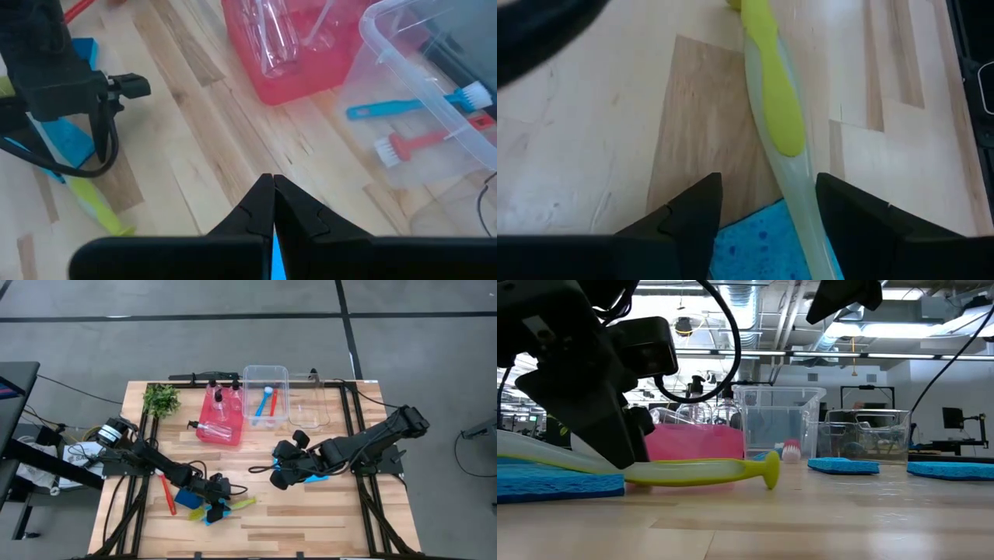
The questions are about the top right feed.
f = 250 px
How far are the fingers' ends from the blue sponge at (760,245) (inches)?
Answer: Around 1.0 inches, I'd say.
